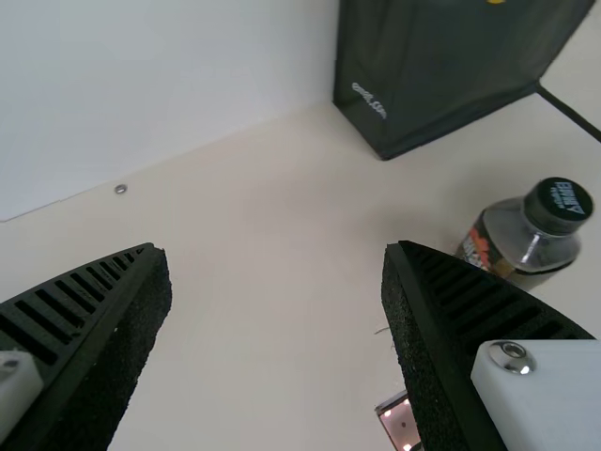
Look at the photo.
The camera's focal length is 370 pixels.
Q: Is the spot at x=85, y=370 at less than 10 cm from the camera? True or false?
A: true
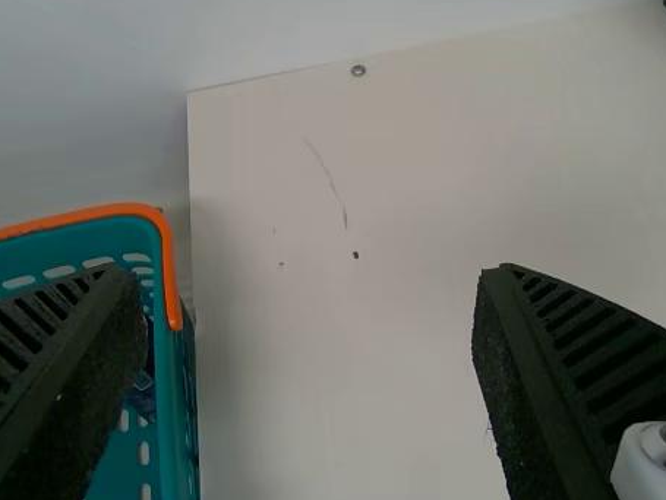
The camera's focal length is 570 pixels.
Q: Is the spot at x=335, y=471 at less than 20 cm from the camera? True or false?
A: false
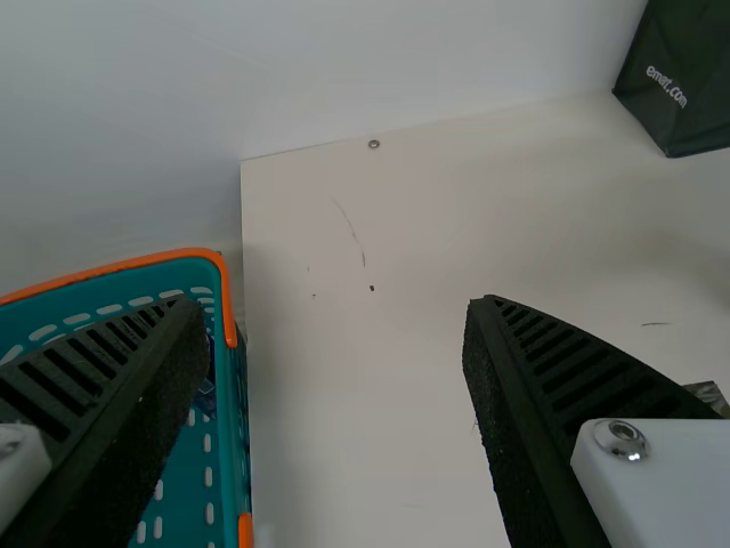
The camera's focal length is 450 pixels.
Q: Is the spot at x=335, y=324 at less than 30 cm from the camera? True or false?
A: false
